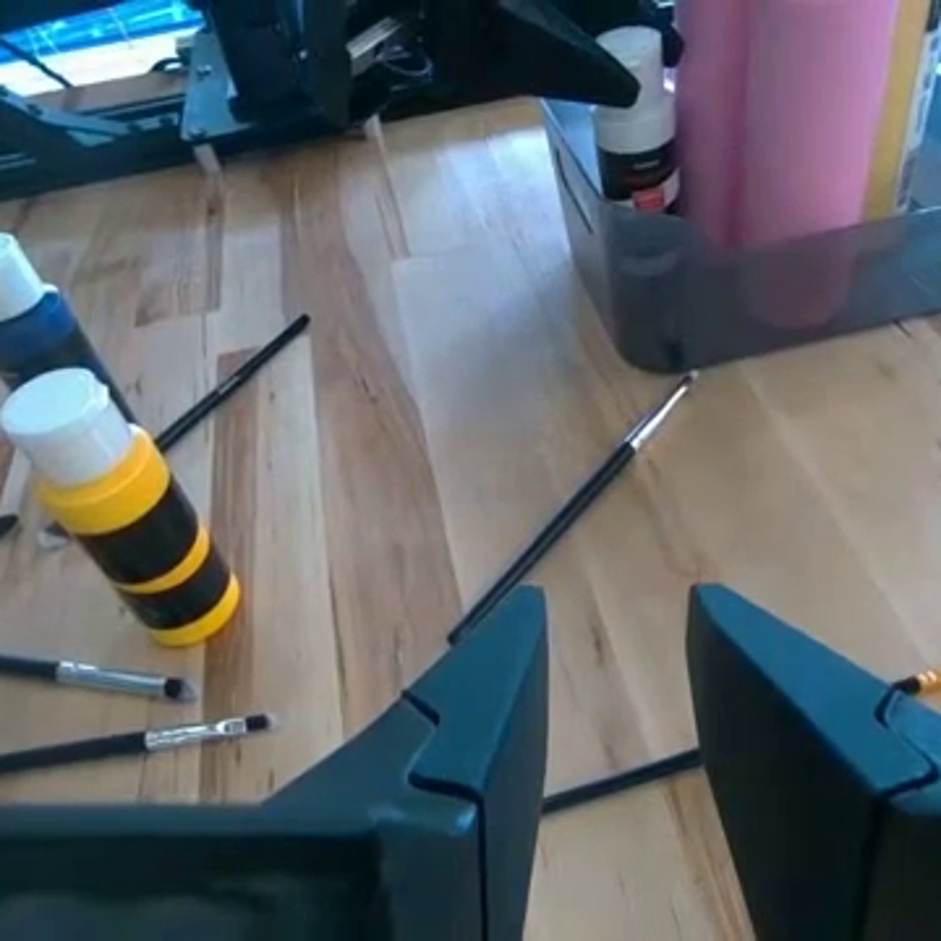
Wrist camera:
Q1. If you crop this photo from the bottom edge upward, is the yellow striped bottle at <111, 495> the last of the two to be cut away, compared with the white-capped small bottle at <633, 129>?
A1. No

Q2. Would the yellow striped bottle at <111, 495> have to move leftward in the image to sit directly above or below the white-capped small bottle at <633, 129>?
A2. No

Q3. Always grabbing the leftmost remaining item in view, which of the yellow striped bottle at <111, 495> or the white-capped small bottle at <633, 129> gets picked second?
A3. The white-capped small bottle

